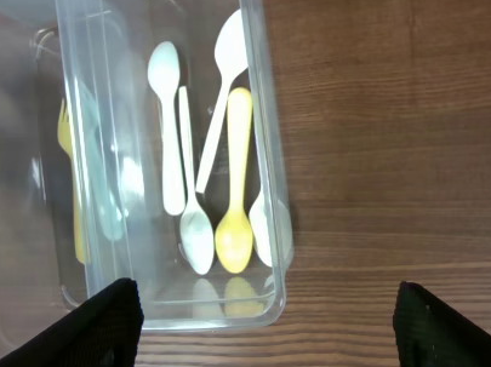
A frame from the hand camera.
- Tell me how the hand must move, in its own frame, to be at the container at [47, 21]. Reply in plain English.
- The fingertips will meet the container at [47, 21] after a gripper-frame move of 219 mm to the left, 31 mm up and 333 mm forward.
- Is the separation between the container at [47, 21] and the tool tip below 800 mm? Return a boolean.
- True
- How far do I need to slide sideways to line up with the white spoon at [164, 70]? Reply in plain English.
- 97 mm to the left, more or less.
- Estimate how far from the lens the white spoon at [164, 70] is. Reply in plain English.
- About 363 mm from the camera.
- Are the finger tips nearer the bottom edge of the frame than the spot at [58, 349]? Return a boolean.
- False.
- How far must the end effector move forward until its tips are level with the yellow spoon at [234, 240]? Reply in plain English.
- 204 mm.
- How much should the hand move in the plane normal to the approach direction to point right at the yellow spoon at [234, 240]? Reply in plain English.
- It's 29 mm to the left and 135 mm down in the gripper's frame.
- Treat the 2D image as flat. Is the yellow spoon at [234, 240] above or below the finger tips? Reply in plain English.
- In the 2D image, the yellow spoon at [234, 240] is above the finger tips.
